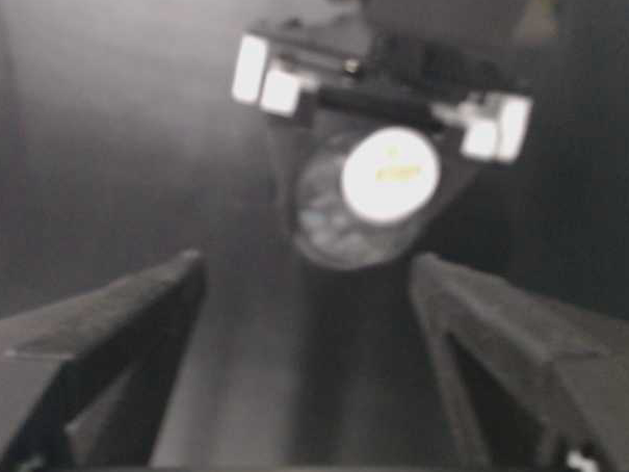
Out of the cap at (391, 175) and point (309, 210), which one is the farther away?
Point (309, 210), it's more distant.
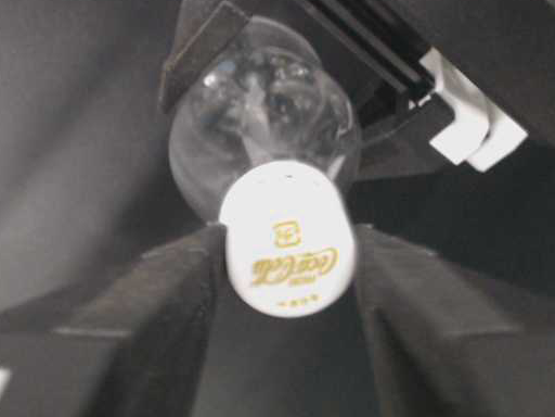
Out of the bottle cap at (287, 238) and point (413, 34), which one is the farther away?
Point (413, 34), it's more distant.
